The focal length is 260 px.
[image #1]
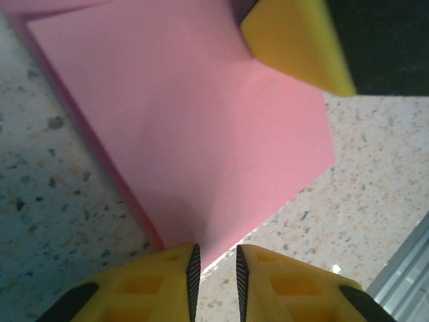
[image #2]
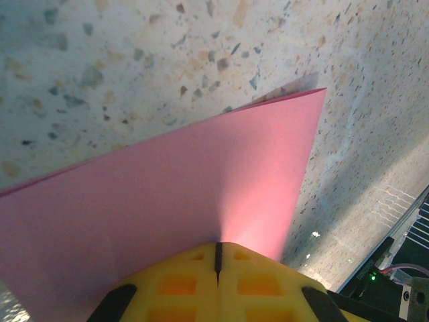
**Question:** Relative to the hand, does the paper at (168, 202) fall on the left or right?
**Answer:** left

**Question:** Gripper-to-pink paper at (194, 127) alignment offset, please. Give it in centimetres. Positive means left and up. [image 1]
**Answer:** [+0.8, +4.3]

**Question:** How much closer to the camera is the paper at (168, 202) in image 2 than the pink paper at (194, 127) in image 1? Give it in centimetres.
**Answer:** 2.0

